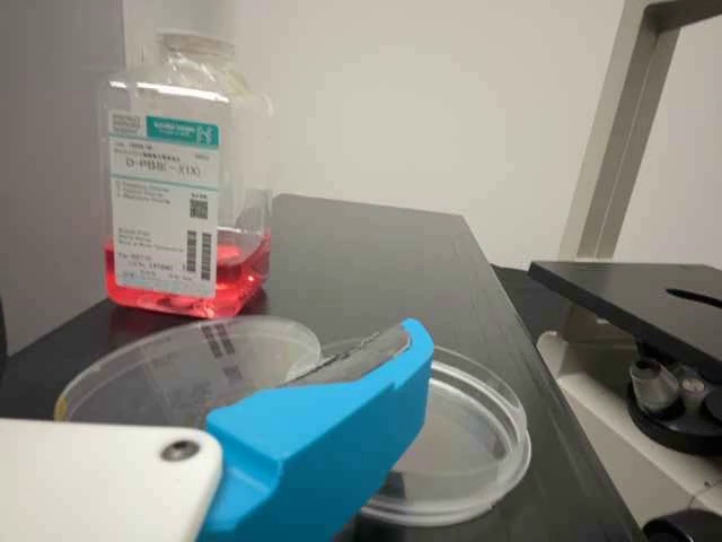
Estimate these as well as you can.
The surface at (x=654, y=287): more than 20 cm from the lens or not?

Yep

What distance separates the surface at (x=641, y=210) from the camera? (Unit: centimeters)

107.3 cm

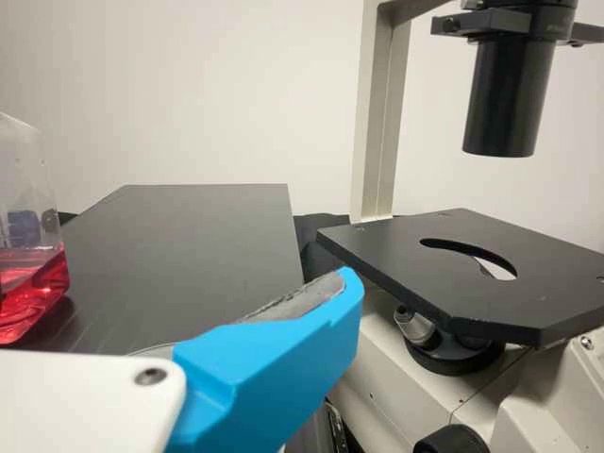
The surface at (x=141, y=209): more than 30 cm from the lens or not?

Yep

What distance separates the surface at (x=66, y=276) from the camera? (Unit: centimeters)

30.1 cm

